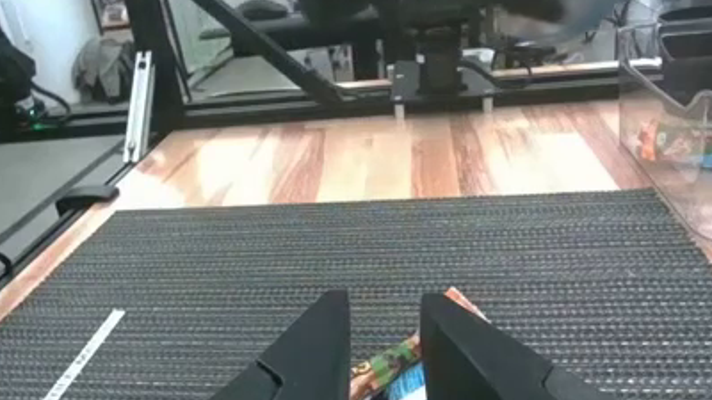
Q: Hey, which is nearer the camera, the spot at pixel (59, 288) or the spot at pixel (631, 102)?
A: The spot at pixel (59, 288)
Q: From this vantage point, how far off is the spot at pixel (661, 317)? Spell it out.
A: Thirty-five centimetres
Q: What's the camera depth reading for the spot at pixel (419, 358)? Spell it out.
A: Thirty-one centimetres
Q: The spot at pixel (98, 57) is how far from the camera? Spell it out.
A: Four hundred forty-one centimetres
Q: Depth ordering question: the spot at pixel (636, 189) in front of the spot at pixel (301, 40) relative to the camera?
A: Yes
